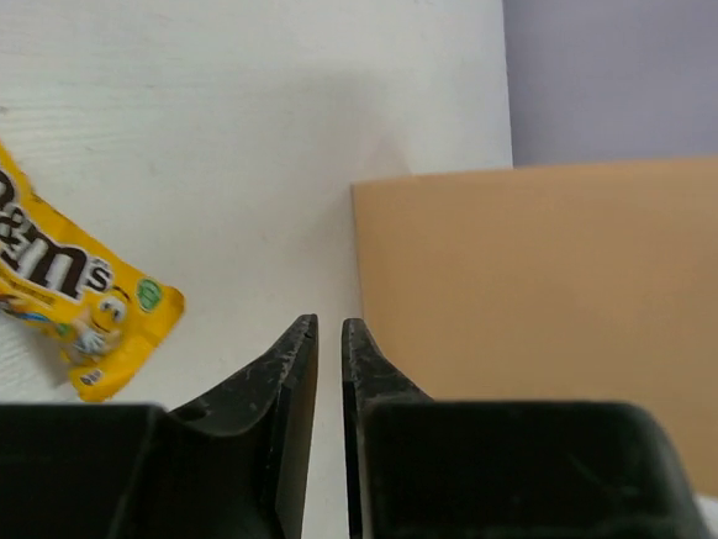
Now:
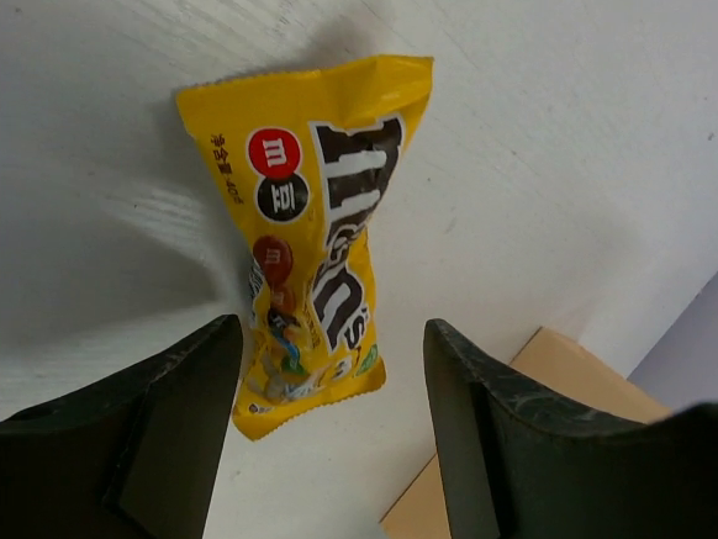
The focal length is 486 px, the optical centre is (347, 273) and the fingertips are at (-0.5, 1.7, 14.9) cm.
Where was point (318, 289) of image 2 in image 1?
[25, 268]
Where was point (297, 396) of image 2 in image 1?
[99, 348]
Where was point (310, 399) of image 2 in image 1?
[127, 346]
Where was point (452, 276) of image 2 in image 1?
[203, 200]
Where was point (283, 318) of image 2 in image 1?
[0, 301]
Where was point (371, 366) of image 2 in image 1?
[162, 296]
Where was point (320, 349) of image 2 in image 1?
[60, 304]
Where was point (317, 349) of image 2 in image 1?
[57, 305]
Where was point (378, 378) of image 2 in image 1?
[179, 301]
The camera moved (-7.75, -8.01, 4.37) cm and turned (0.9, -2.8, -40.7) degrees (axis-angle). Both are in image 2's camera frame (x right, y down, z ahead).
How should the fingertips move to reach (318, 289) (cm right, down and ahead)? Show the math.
In image 1: (25, 268)
Lens distortion: small
Corrected for the turn = (25, 268) rotated by (-0.9, 2.8, 40.7) degrees = (133, 81)
Shift in y = 81 - 289 = -208 px
Pixels from centre = 81 - 273 = -192 px
Depth = (focal length * move down - pixels from centre * move ahead) / shift = (486 * (-8.01) - (-192) * 4.37) / (-208) = (-3892.86 - (-839.04)) / (-208) = -3053.82 / (-208) = 14.7 cm
Right of the camera = (x - centre x) * depth / focal length = (318 - 347) * 14.7 / 486 = -0.9 cm
Down from the camera = (y - centre y) * depth / focal length = (289 - 273) * 14.7 / 486 = 0.5 cm
From the fingertips = (right, down, depth) - fingertips = (-0.9, 0.5, 14.7) - (-0.5, 1.7, 14.9) = (-0.4, -1.2, -0.2) cm
Would closing now pinch that exact spot? maybe
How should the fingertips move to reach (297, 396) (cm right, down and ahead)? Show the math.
In image 1: (99, 348)
Lens distortion: small
Corrected for the turn = (99, 348) rotated by (-0.9, 2.8, 40.7) degrees = (135, 186)
Shift in y = 186 - 396 = -210 px
Pixels from centre = 186 - 273 = -87 px
Depth = (focal length * move down - pixels from centre * move ahead) / shift = (486 * (-8.01) - (-87) * 4.37) / (-210) = (-3892.86 - (-380.19)) / (-210) = -3512.67 / (-210) = 16.7 cm
Right of the camera = (x - centre x) * depth / focal length = (297 - 347) * 16.7 / 486 = -1.7 cm
Down from the camera = (y - centre y) * depth / focal length = (396 - 273) * 16.7 / 486 = 4.2 cm
From the fingertips = (right, down, depth) - fingertips = (-1.7, 4.2, 16.7) - (-0.5, 1.7, 14.9) = (-1.2, 2.5, 1.8) cm
Would closing now pinch that exact spot? no
